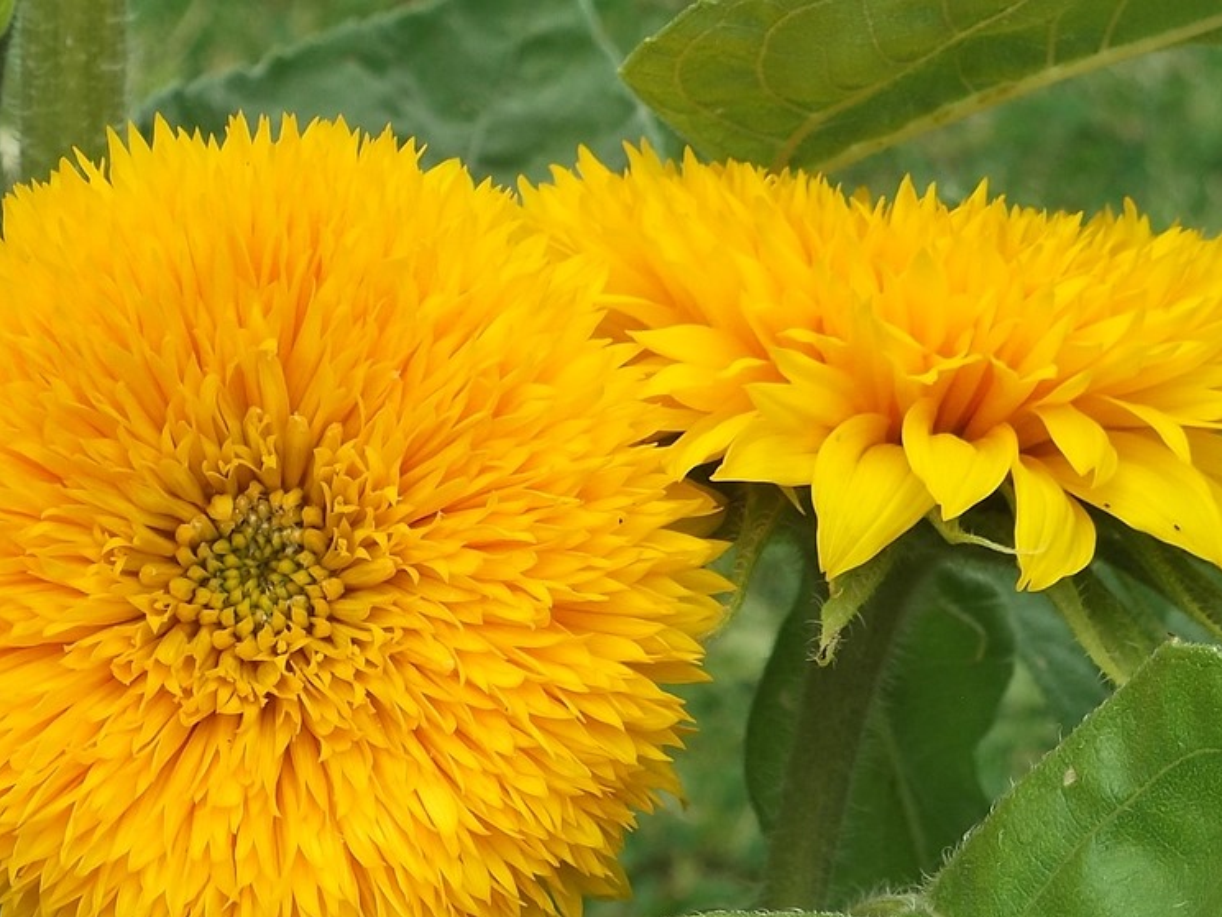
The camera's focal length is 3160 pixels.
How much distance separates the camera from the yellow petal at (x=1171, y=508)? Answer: 44.6 cm
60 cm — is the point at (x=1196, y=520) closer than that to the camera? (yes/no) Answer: yes
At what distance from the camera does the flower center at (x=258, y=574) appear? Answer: 46.4 cm
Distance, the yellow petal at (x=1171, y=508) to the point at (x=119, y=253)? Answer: 15.3 cm
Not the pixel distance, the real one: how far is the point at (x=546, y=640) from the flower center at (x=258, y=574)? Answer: 5.1 cm
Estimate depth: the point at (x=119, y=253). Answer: 44.9 cm
